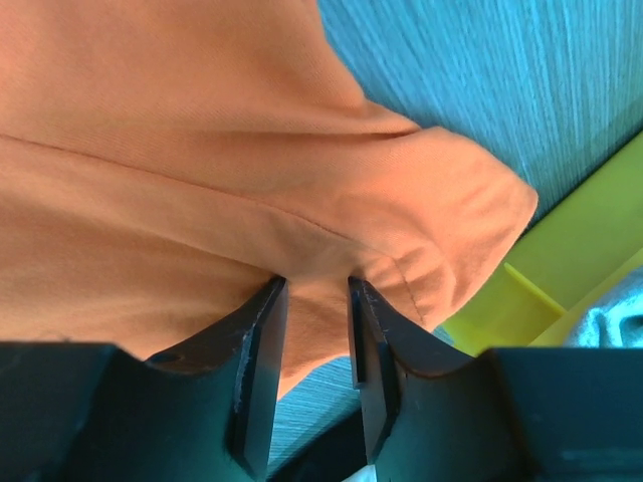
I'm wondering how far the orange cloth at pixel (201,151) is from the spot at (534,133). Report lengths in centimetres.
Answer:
My estimate is 14.8 cm.
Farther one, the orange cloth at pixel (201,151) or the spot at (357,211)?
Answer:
The spot at (357,211) is further.
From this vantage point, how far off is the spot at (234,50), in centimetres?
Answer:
Somewhere near 9.3 cm.
